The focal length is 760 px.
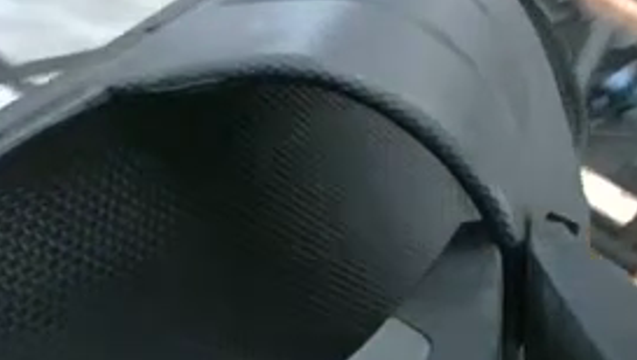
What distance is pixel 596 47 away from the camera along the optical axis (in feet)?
6.69

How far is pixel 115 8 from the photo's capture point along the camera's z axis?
2.83 metres

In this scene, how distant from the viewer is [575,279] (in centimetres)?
8.0

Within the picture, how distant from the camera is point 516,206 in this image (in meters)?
0.10

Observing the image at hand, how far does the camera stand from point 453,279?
3.25 inches

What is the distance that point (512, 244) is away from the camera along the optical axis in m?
0.09

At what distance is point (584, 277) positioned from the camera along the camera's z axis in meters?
0.08
